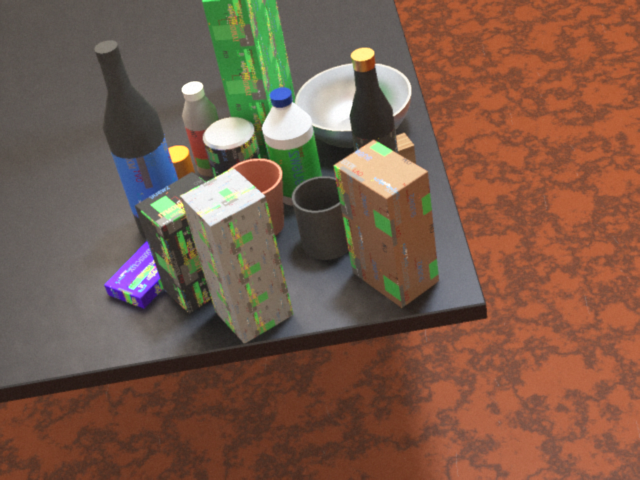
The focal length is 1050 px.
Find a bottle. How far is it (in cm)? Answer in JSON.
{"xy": [133, 133], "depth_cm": 138.8}
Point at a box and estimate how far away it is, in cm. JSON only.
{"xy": [136, 279], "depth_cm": 142.8}
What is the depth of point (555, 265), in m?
2.316
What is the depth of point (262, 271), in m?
1.289
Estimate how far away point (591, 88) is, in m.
2.778
